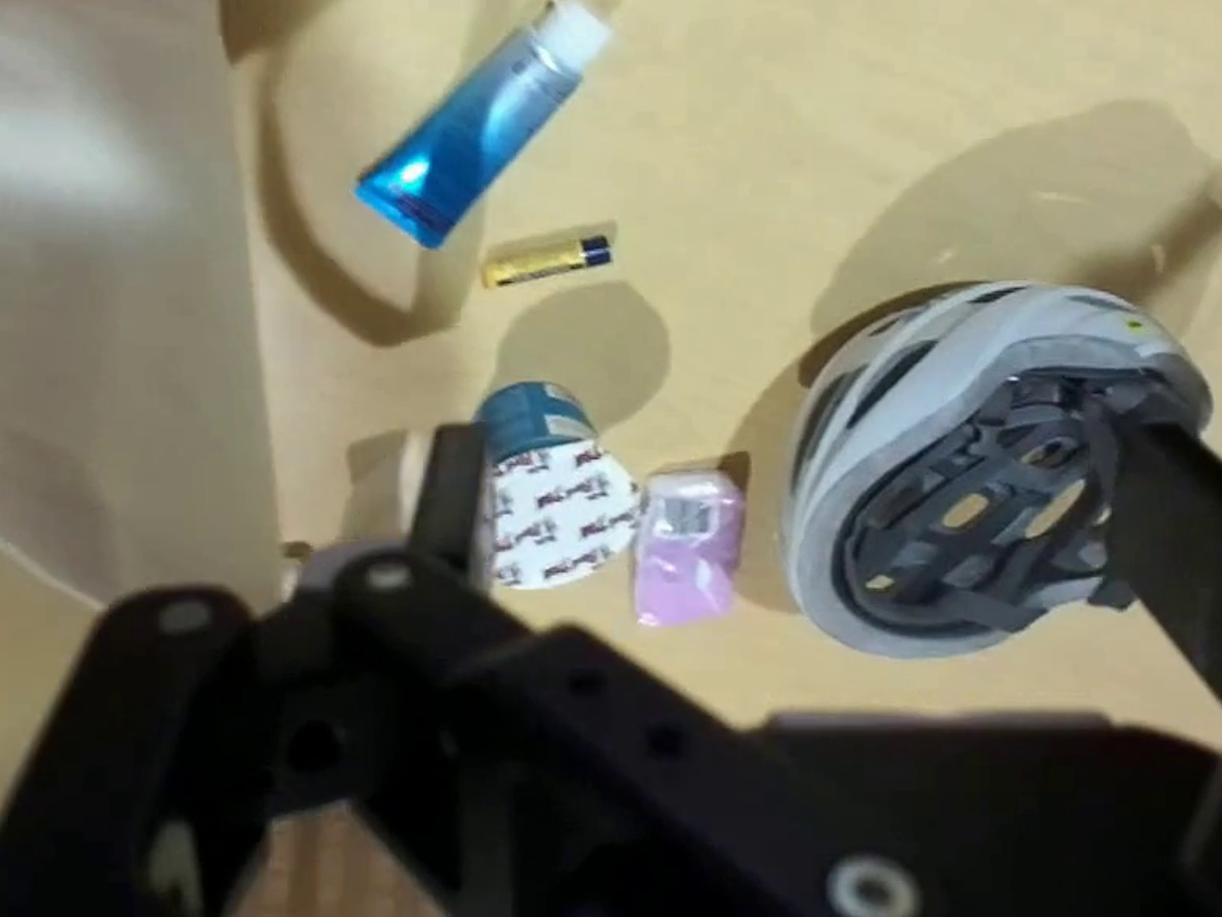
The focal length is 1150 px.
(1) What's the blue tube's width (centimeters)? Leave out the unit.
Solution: 4.2
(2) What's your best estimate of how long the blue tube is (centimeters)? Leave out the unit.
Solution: 14.2
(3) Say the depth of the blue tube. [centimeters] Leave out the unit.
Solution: 55.7
